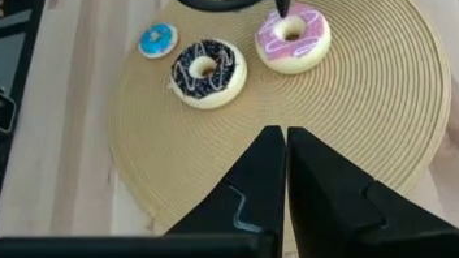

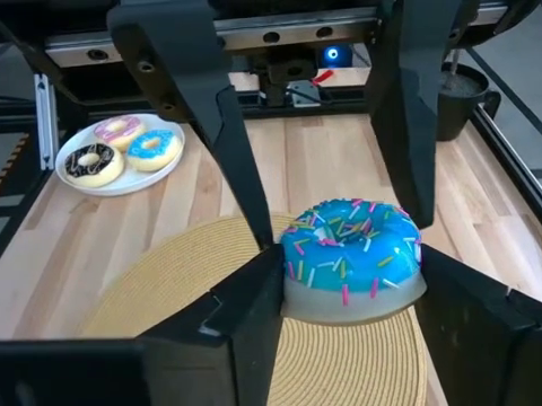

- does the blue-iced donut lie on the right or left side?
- Right.
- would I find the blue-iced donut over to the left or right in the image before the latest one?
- Left.
